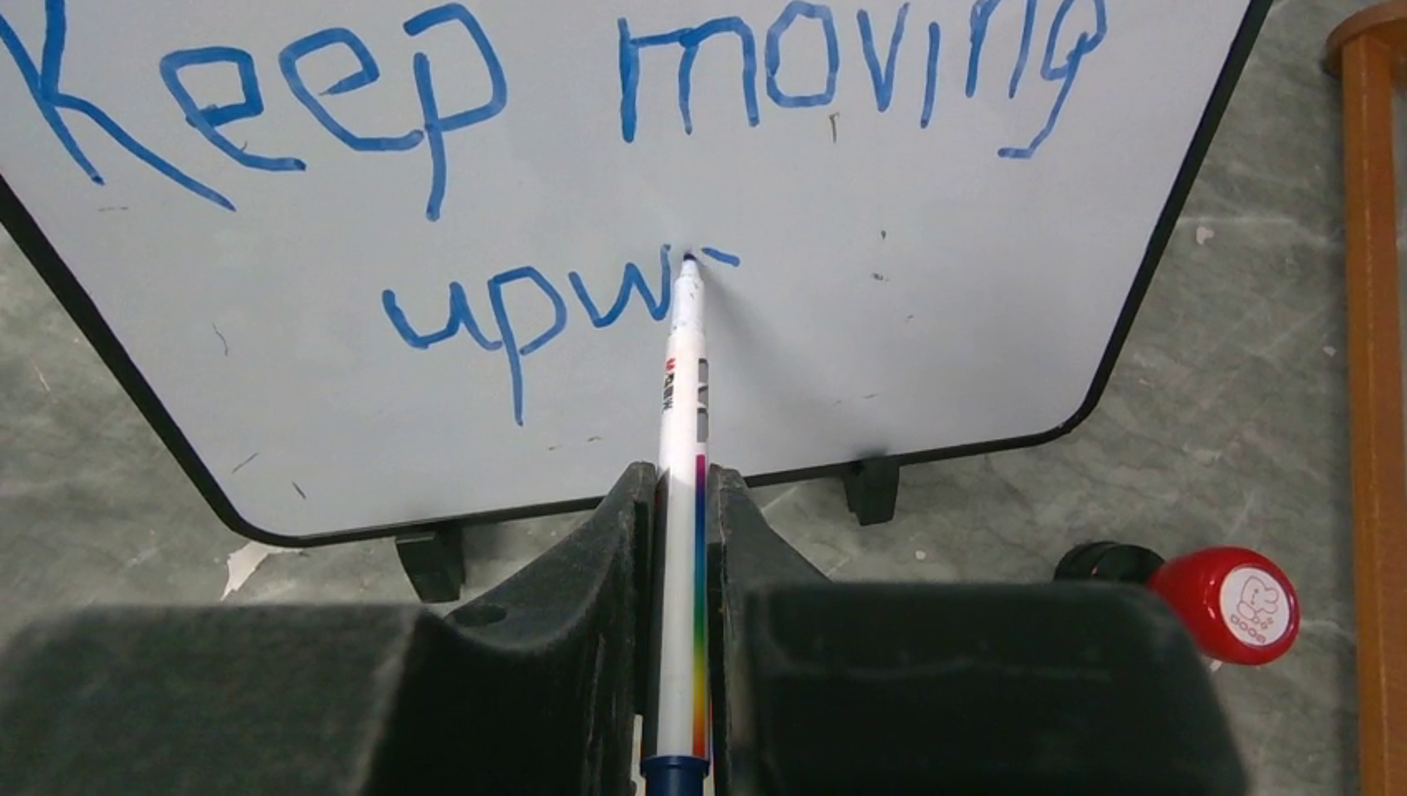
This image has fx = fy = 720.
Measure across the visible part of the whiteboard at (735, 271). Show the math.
Real size ≈ 29.2 cm
Edges: (42, 271), (1150, 271)
Size in pixels = 1150 − 42 = 1108 px
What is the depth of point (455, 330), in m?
0.195
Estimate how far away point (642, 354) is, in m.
0.209
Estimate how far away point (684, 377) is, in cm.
15.9
